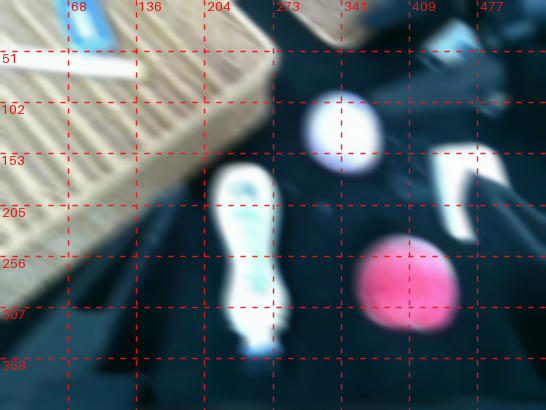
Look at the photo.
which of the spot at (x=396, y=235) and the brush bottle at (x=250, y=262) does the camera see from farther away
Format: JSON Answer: {"estimate": "spot at (x=396, y=235)"}
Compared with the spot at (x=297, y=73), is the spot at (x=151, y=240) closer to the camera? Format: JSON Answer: {"estimate": true}
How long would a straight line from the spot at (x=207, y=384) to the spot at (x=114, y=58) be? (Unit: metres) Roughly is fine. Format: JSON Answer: {"estimate_m": 0.27}
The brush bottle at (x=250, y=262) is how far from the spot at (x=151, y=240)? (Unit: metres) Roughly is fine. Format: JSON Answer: {"estimate_m": 0.17}
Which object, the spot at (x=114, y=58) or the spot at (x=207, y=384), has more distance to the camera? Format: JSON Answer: {"estimate": "spot at (x=114, y=58)"}
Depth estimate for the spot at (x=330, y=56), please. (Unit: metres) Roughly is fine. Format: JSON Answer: {"estimate_m": 0.37}
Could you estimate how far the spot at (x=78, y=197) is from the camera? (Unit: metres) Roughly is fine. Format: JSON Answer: {"estimate_m": 0.23}
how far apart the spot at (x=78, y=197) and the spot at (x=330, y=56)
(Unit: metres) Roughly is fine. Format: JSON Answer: {"estimate_m": 0.27}
